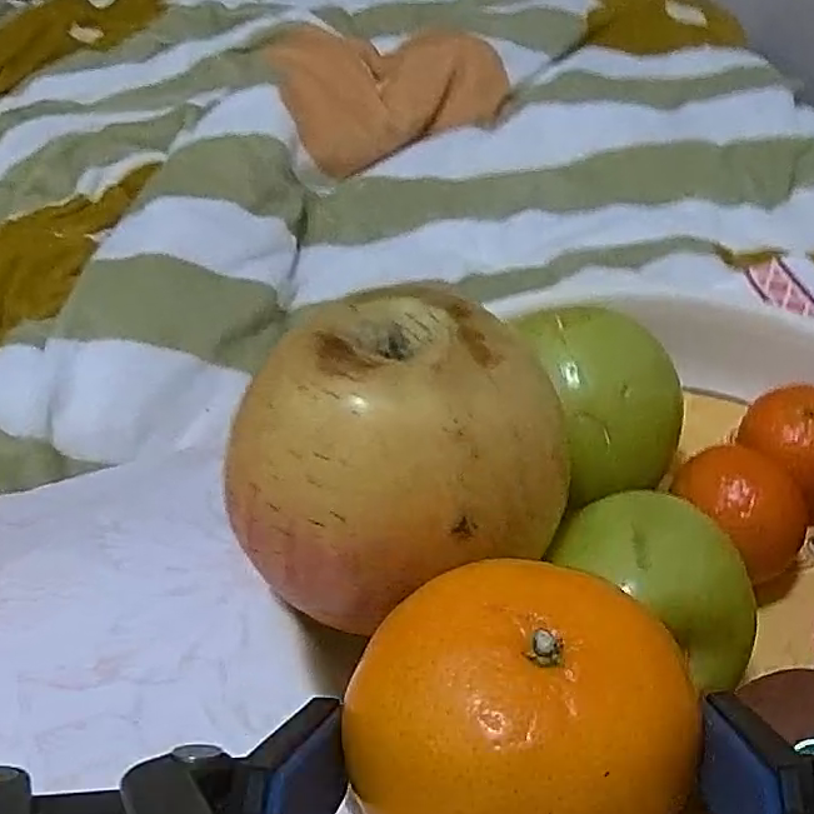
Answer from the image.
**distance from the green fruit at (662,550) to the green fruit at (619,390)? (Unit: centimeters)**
My estimate is 5.4 cm.

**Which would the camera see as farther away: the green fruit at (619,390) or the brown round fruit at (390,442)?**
Farther: the green fruit

